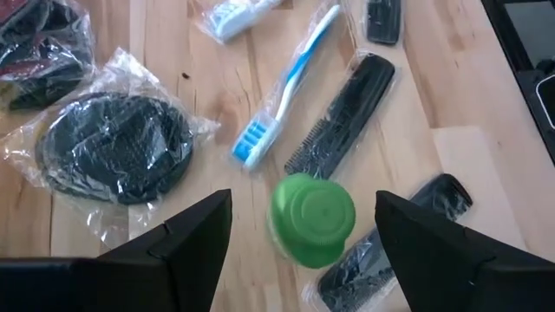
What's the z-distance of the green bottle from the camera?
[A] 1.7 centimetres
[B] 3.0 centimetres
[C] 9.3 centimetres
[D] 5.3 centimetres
C
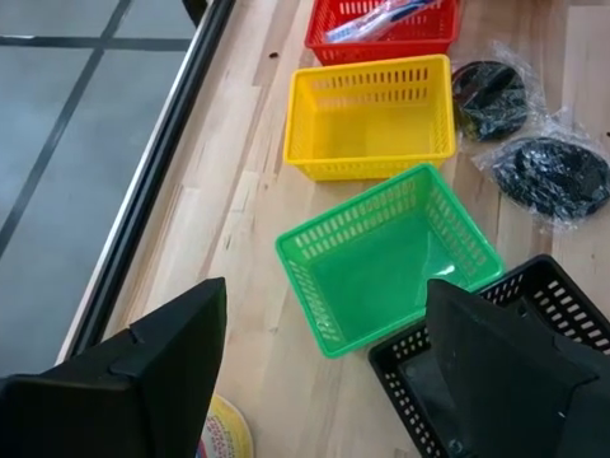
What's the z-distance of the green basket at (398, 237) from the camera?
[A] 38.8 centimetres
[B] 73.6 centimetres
A
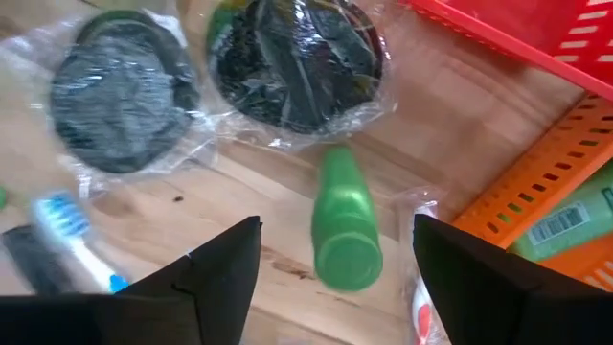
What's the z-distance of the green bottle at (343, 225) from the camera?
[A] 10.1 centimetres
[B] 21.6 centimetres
A
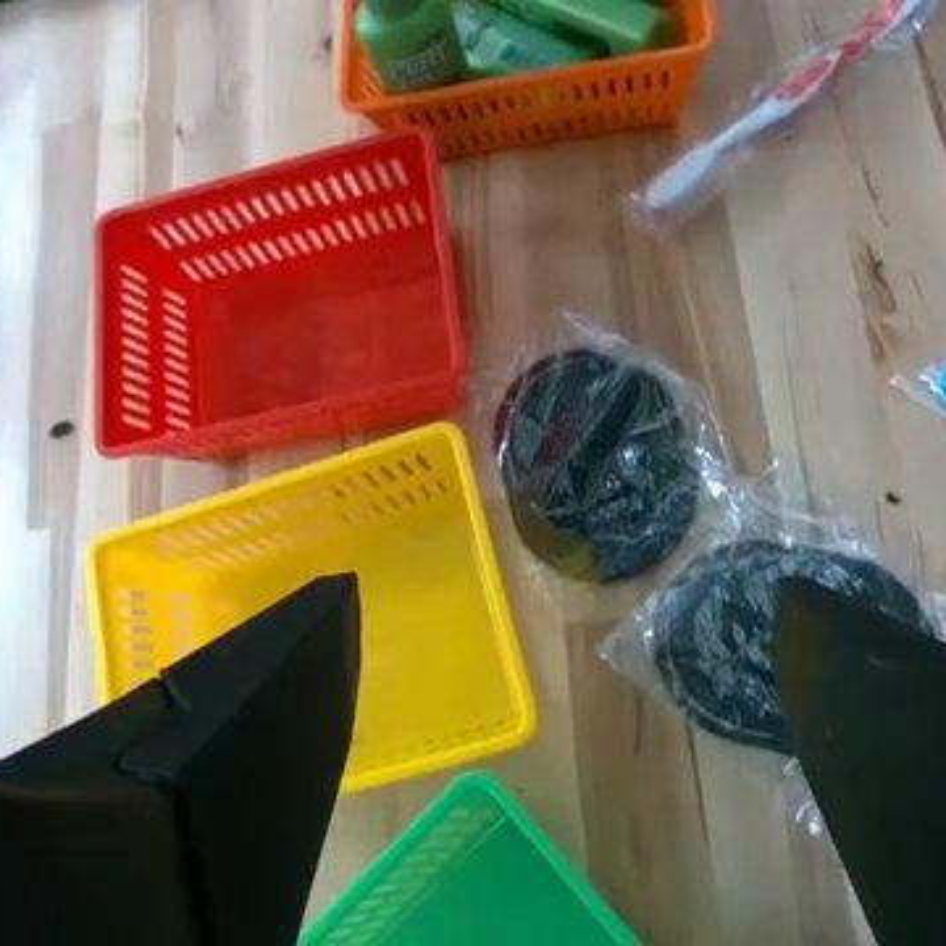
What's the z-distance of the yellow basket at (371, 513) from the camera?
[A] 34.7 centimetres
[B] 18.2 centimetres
A
